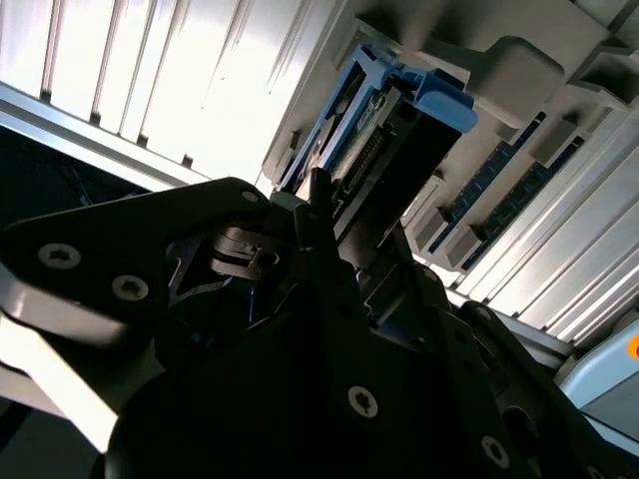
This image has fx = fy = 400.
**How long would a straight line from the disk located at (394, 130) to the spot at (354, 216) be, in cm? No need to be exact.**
3 cm

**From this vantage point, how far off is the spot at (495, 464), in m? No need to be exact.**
0.07 m

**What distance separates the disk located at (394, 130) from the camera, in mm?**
119 mm

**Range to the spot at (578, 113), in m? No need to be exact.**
0.30 m

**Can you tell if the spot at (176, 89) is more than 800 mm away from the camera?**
No

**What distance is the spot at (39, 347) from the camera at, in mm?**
65 mm

